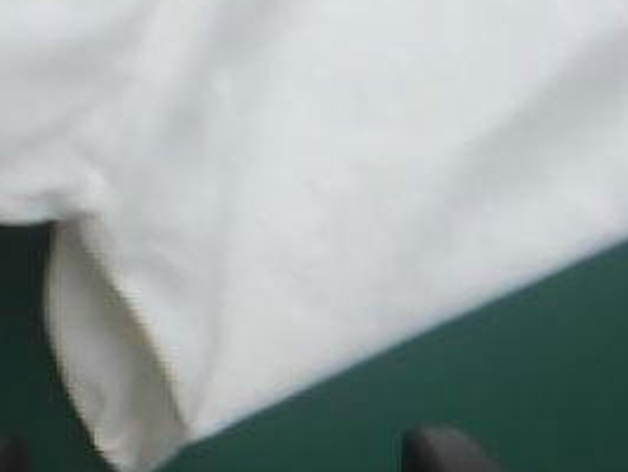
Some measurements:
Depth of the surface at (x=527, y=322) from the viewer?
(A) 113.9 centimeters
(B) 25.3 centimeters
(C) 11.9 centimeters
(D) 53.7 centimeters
(B) 25.3 centimeters
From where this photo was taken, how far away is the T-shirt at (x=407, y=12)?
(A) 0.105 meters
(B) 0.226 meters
(B) 0.226 meters
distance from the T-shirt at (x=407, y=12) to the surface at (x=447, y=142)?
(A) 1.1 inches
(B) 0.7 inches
(A) 1.1 inches
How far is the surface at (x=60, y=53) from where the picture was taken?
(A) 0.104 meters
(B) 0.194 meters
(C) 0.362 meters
(B) 0.194 meters
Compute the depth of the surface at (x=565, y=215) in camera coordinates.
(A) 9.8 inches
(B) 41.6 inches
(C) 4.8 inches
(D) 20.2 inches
(A) 9.8 inches
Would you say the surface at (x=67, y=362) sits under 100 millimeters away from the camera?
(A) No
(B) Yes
(A) No
